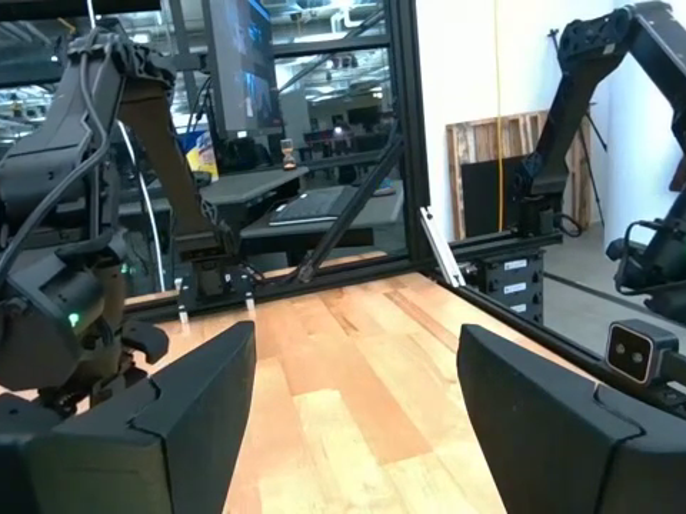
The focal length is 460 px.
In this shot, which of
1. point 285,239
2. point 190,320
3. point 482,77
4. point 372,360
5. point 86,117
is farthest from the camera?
point 482,77

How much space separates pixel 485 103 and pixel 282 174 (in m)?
2.411

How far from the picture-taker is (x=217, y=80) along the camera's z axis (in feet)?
3.088

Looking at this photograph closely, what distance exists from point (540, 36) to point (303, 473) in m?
3.716

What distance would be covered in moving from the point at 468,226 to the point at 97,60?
3.245 meters

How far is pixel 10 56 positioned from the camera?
9.637ft

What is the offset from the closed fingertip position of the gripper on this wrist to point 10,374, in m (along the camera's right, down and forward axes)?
(-0.210, 0.053, 0.162)

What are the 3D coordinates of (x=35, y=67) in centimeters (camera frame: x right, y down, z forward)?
(-208.5, -128.2, 297.6)

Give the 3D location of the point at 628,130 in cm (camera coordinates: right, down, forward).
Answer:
(192.8, -85.9, 326.9)

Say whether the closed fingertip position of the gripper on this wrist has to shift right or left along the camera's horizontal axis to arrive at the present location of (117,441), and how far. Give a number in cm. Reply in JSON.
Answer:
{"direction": "left", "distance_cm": 2.6}

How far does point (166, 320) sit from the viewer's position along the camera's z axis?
29.20 inches

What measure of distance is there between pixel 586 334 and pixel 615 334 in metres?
2.258

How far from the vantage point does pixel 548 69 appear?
11.165 ft

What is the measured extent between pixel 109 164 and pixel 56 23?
11.653ft

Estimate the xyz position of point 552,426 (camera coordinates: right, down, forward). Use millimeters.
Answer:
(32, 26, 72)

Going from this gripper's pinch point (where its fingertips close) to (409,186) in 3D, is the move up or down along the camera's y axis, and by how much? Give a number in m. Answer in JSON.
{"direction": "up", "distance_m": 0.141}

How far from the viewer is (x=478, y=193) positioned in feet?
11.112

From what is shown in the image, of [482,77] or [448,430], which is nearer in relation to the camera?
[448,430]

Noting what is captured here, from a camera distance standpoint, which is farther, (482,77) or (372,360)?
(482,77)

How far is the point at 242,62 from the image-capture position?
109.2cm

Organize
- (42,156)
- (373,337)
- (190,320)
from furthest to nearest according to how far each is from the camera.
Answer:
1. (190,320)
2. (373,337)
3. (42,156)

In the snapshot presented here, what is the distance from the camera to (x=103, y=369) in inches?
13.69

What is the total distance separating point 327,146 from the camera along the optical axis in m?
3.535

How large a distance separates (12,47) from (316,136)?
7.052ft

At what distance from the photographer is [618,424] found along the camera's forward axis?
6.3cm

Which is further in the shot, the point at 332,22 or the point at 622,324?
the point at 332,22

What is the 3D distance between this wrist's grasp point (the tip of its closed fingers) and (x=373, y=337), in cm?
50.2
